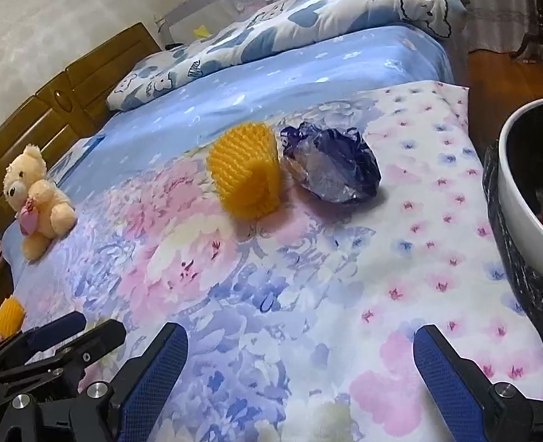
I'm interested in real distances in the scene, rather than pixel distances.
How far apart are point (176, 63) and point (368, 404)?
1853 mm

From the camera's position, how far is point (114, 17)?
5.840ft

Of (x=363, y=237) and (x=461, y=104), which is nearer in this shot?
(x=363, y=237)

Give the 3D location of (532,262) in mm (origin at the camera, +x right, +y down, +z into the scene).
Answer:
(127, 18, 109)

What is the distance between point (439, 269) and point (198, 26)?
7.385 ft

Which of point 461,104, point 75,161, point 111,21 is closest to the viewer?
point 461,104

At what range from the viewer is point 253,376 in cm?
15.6

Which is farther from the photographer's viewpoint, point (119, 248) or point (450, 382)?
point (119, 248)

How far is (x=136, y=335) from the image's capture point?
0.740ft

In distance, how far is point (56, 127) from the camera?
5.198ft

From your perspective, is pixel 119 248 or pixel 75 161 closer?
pixel 119 248

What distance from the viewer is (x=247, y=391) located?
0.151m

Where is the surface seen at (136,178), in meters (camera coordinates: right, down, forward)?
(-0.232, -0.075, 0.489)

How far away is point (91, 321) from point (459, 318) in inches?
12.74

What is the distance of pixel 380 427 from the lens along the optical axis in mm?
108

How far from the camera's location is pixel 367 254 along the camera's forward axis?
0.178m

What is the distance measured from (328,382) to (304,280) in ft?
0.223

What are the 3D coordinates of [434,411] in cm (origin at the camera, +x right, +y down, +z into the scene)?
(7.0, 8.3, 10.1)

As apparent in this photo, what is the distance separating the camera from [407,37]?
22.06 inches

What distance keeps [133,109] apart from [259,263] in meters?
1.784

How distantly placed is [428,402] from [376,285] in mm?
72

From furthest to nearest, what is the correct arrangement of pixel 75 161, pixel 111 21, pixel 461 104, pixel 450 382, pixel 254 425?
1. pixel 111 21
2. pixel 75 161
3. pixel 461 104
4. pixel 254 425
5. pixel 450 382

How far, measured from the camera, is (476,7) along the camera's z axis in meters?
1.297
